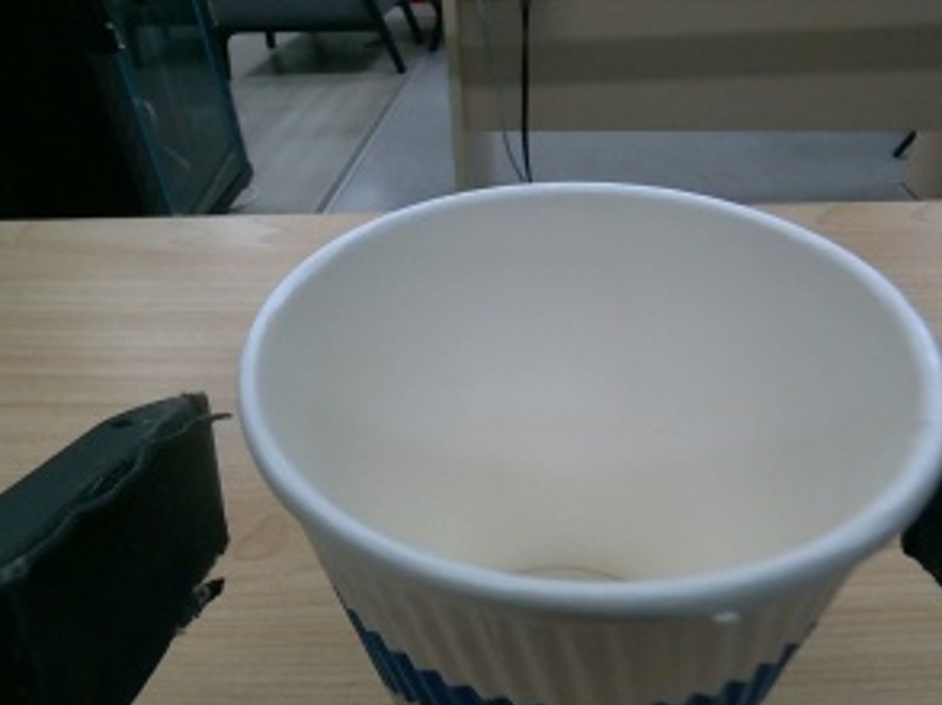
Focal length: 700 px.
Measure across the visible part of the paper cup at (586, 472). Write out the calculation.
True size ~ 5.5 cm
Edge pixels: (261, 472), (940, 472)
Apparent size = 940 - 261 = 679 px
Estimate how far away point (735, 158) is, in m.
2.08
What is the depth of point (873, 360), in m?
0.08
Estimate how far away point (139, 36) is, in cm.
138.7
